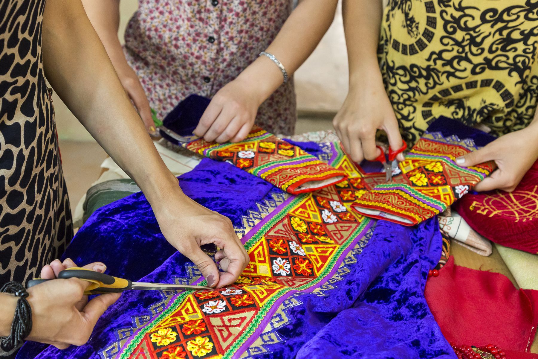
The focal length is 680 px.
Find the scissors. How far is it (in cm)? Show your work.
Location: (110, 283)
Edge pixels: (31, 280), (212, 288)
Size in pixels = √((212 - 31)² + (288 - 280)²) = 181 px
Physical size ≈ 22.8 cm
Depth = focal length × physical size / size in pixels = 680 × 22.8 / 181 = 85.7 cm
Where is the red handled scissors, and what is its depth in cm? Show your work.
Location: (390, 160)
Edge pixels: (385, 179), (403, 141)
Size in pixels = √((403 - 385)² + (179 - 141)²) = 42 px
Physical size ≈ 8.4 cm
Depth = focal length × physical size / size in pixels = 680 × 8.4 / 42 = 136.0 cm
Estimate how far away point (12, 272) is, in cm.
94.1
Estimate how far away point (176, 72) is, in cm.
161.2
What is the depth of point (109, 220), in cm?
110.3
